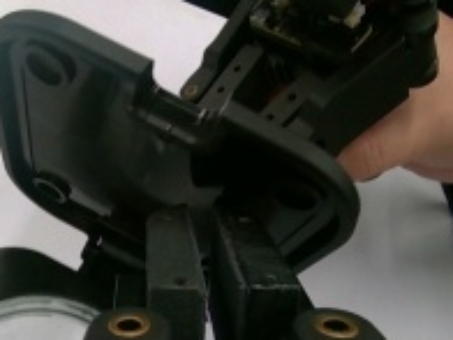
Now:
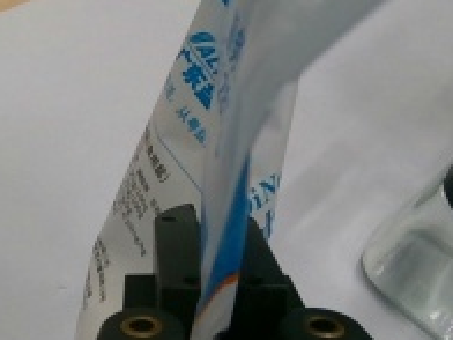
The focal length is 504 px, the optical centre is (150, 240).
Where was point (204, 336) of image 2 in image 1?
moved
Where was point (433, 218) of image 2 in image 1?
out of view
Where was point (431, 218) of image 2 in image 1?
out of view
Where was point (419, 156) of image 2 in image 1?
hidden
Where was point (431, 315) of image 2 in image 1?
out of view
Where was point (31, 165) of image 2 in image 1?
out of view
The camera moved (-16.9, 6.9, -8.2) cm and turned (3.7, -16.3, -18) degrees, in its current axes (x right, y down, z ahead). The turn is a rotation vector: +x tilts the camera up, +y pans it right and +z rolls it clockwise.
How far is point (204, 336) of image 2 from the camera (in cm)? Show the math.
Match in image 1: it moved, so can't triangulate
Estimated depth: about 8.1 cm
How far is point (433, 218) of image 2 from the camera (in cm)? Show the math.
Match in image 1: out of view, so can't triangulate
Estimated depth: about 21.2 cm
